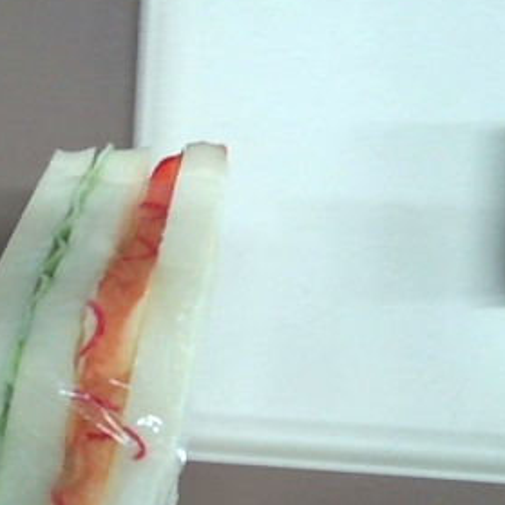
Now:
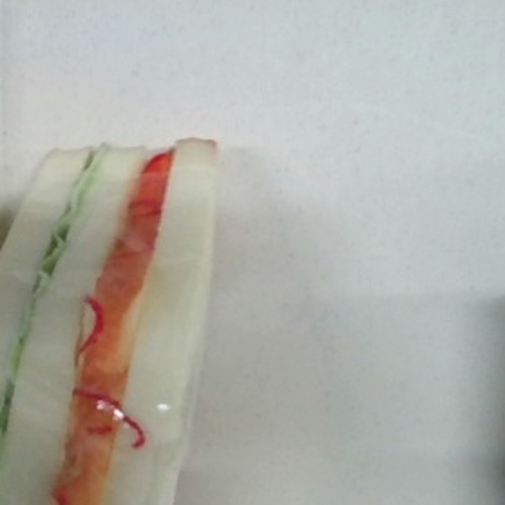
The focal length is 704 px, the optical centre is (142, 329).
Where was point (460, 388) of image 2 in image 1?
[475, 192]
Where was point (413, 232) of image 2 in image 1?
[448, 78]
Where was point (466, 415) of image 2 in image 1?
[478, 212]
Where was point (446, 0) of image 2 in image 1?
out of view
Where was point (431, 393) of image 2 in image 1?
[455, 195]
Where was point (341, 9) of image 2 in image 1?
out of view
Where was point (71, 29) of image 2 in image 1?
out of view
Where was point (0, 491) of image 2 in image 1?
moved
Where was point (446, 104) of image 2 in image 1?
out of view
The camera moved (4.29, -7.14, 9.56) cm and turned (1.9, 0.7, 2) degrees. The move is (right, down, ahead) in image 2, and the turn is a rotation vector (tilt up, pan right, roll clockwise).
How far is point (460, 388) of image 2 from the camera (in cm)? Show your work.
In image 1: (475, 192)
Lens distortion: small
Corrected for the turn = (475, 192) rotated by (-1.9, -0.7, -2) degrees = (458, 206)
Shift in y = 206 - 388 = -182 px
Pixels from centre = 206 - 329 = -123 px
Depth = (focal length * move down - pixels from centre * move ahead) / shift = (704 * (-7.14) - (-123) * 9.56) / (-182) = (-5026.56 - (-1175.88)) / (-182) = -3850.68 / (-182) = 21.2 cm
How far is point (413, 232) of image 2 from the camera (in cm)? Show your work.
In image 1: (448, 78)
Lens distortion: small
Corrected for the turn = (448, 78) rotated by (-1.9, -0.7, -2) degrees = (426, 95)
Shift in y = 95 - 232 = -137 px
Pixels from centre = 95 - 329 = -234 px
Depth = (focal length * move down - pixels from centre * move ahead) / shift = (704 * (-7.14) - (-234) * 9.56) / (-137) = (-5026.56 - (-2237.04)) / (-137) = -2789.52 / (-137) = 20.4 cm
